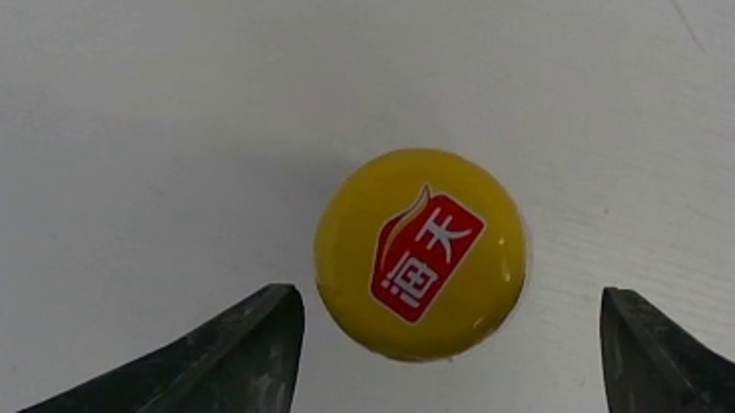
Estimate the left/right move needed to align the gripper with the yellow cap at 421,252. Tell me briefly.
Best guess: 3mm left.

